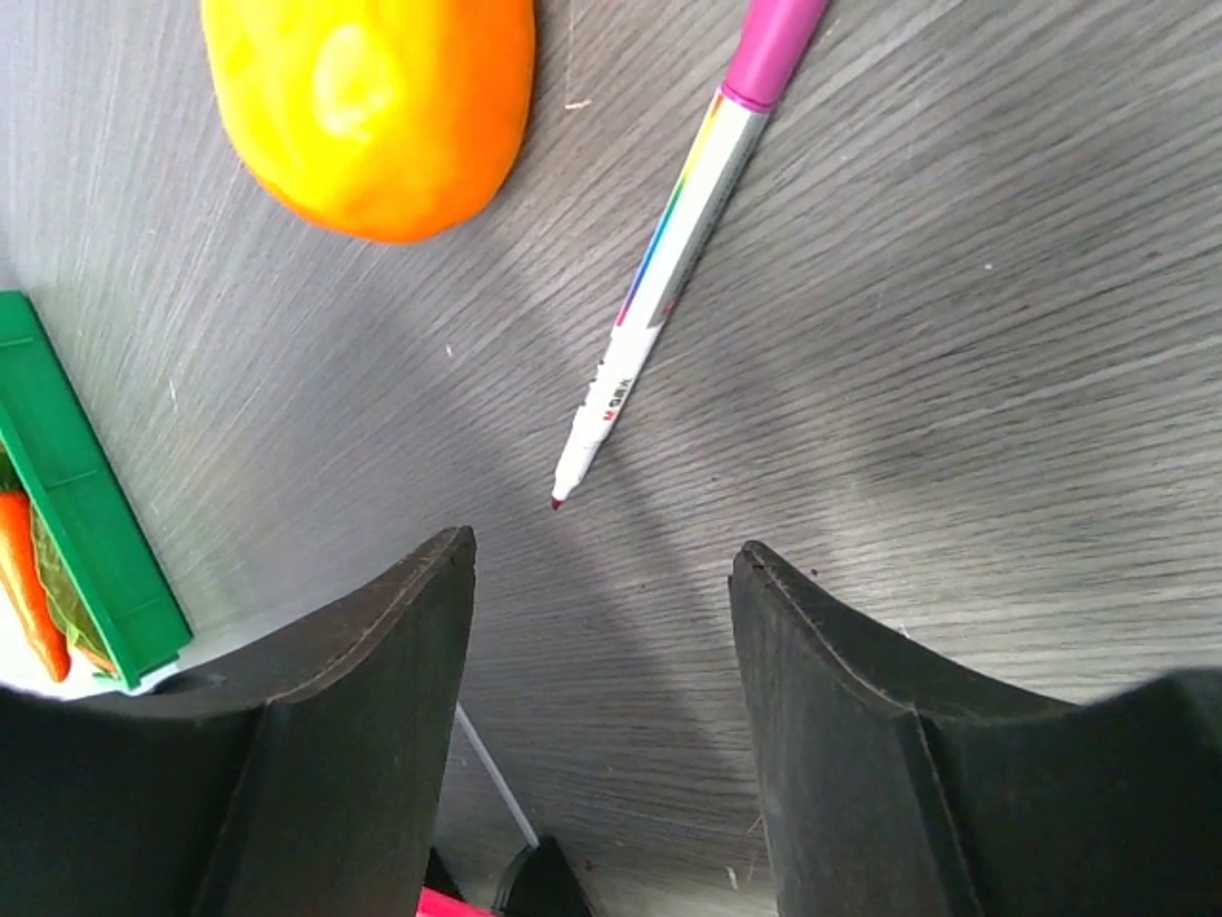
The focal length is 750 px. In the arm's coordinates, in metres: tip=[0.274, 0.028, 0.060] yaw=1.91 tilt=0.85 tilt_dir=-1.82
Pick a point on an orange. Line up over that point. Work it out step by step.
Orange: pixel (375, 113)
Spot straight below the gripper: (737, 471)
Error right in the image ≈ -0.062 m
Error up in the image ≈ 0.078 m
Image right, in the arm's axes = (cos(yaw), sin(yaw)) = (cos(1.91), sin(1.91)) = (-0.333, 0.943)
Image up, in the arm's axes = (-sin(yaw), cos(yaw)) = (-0.943, -0.333)
Move = error right * image right + error up * image up = -0.062 * (-0.333, 0.943) + 0.078 * (-0.943, -0.333) = (-0.053, -0.084) m
Goal = tip + move = (0.274, 0.028) + (-0.053, -0.084) = (0.221, -0.056) m
Length of the move = sqrt((-0.053)^2 + (-0.084)^2) = 0.099 m
Lined up to begin with (within 0.02 m)? 0.099 >= 0.02, so no
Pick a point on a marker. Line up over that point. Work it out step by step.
Marker: pixel (760, 90)
Spot straight below the gripper: (737, 471)
Error right in the image ≈ 0.004 m
Error up in the image ≈ 0.082 m
Image right, in the arm's axes = (cos(yaw), sin(yaw)) = (cos(1.91), sin(1.91)) = (-0.333, 0.943)
Image up, in the arm's axes = (-sin(yaw), cos(yaw)) = (-0.943, -0.333)
Move = error right * image right + error up * image up = 0.004 * (-0.333, 0.943) + 0.082 * (-0.943, -0.333) = (-0.079, -0.024) m
Goal = tip + move = (0.274, 0.028) + (-0.079, -0.024) = (0.195, 0.004) m
Length of the move = sqrt((-0.079)^2 + (-0.024)^2) = 0.083 m
Lined up to begin with (within 0.02 m)? 0.083 >= 0.02, so no
